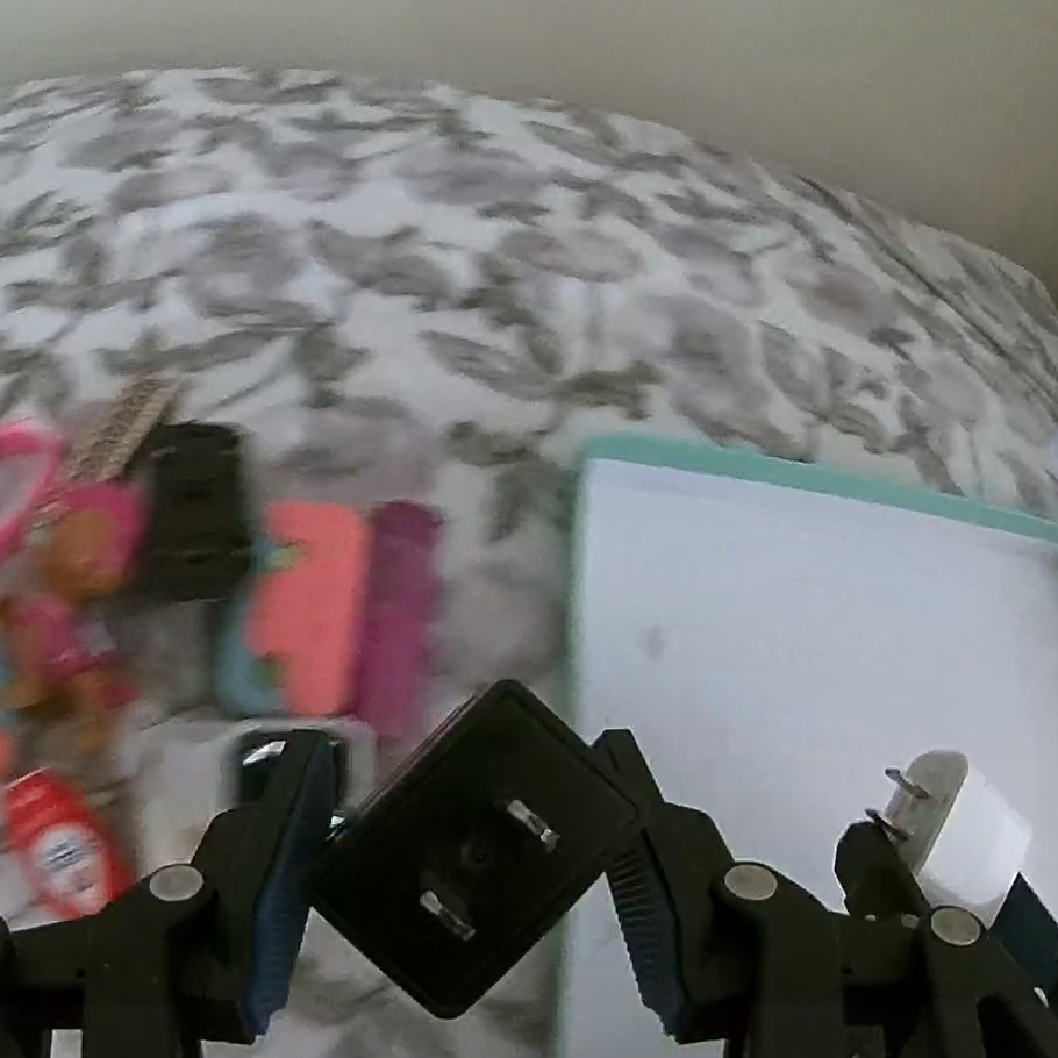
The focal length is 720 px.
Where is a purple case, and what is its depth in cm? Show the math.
Pixel: (400, 629)
Opposite edges: (380, 739), (412, 502)
Apparent span = sqrt((412 - 380)^2 + (739 - 502)^2) = 239 px
Real span: about 8.0 cm
Depth = focal length * real span / apparent span = 720 * 8.0 / 239 = 24.1 cm
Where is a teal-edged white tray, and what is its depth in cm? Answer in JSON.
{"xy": [842, 606], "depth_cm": 25.4}
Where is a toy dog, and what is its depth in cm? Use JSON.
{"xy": [63, 606], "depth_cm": 19.8}
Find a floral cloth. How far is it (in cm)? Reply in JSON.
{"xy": [226, 234], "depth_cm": 30.2}
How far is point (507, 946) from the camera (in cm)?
8.9
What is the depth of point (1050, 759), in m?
0.236
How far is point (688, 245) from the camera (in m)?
0.333
